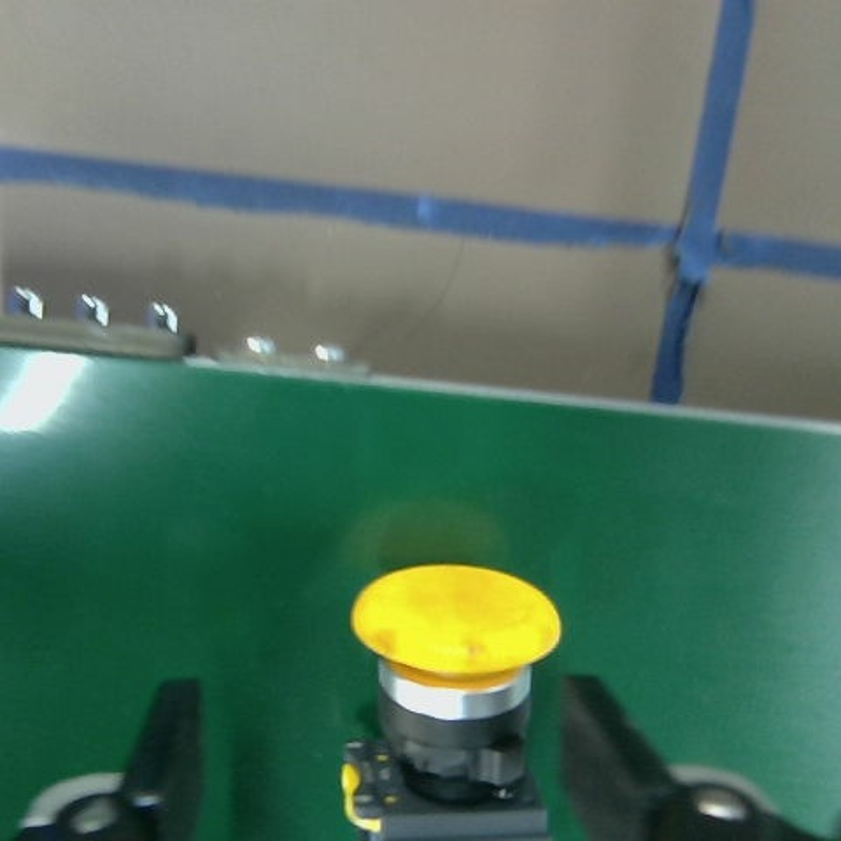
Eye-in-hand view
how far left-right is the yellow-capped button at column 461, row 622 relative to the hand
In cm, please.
1.7 cm right

